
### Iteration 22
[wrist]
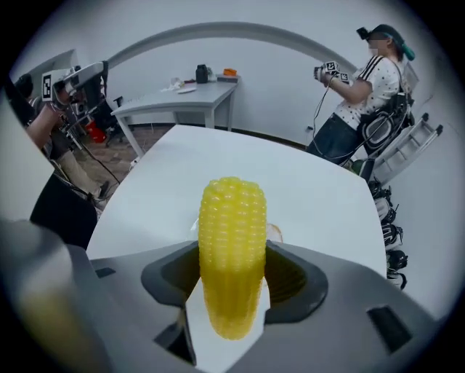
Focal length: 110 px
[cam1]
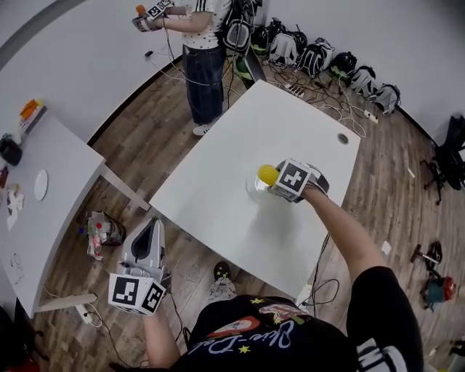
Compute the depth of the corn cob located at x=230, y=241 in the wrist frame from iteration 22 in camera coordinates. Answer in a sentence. I'd estimate 65 mm.
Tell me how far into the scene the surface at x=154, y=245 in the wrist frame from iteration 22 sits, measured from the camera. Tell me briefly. About 168 mm from the camera.

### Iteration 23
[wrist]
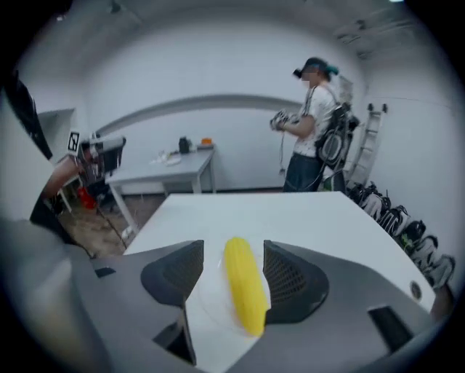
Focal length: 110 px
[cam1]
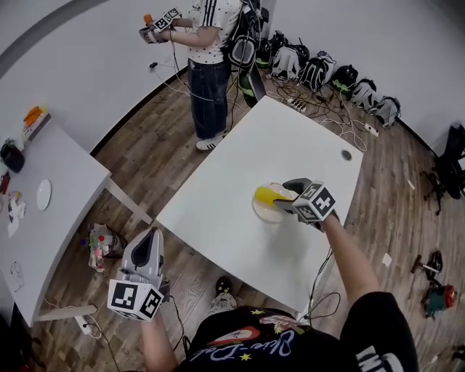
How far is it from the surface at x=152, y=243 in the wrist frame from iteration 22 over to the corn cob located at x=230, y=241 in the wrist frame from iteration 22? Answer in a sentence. My estimate is 198 mm.
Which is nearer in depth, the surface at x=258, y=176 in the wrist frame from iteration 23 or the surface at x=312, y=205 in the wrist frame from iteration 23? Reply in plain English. The surface at x=312, y=205 in the wrist frame from iteration 23, by the look of it.
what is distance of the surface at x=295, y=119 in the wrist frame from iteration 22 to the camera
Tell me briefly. 1295 mm.
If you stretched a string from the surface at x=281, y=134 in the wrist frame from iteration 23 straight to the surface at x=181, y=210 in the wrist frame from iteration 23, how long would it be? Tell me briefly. Just about 1754 mm.
